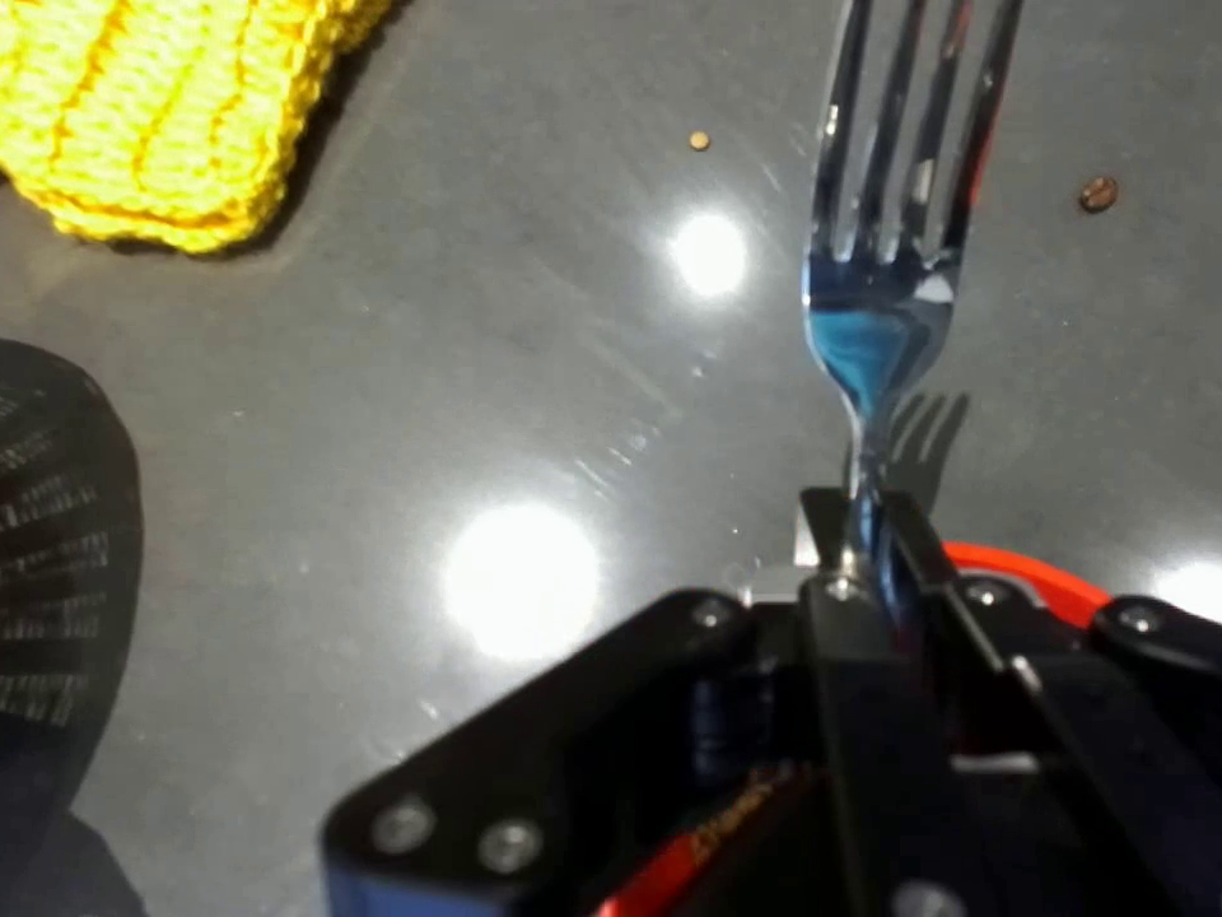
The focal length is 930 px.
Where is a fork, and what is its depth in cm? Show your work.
Pixel: (880, 288)
Edges: (804, 267), (954, 300)
Size in the image = sqrt((954 - 804)**2 + (300 - 267)**2) = 154 px
Actual size ~ 2.5 cm
Depth = focal length * actual size / size in the image = 930 * 2.5 / 154 = 15.1 cm
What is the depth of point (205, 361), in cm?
26.5
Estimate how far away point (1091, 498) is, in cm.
25.9
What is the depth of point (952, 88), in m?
0.14
